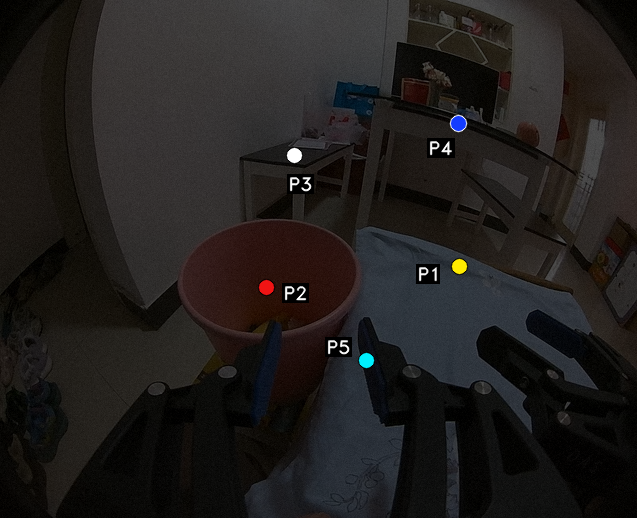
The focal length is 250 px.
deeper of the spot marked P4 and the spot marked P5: the spot marked P4
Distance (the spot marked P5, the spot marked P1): 34.6 centimeters
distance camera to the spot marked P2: 42.0 centimeters
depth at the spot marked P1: 36.7 centimeters
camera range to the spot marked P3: 104.8 centimeters
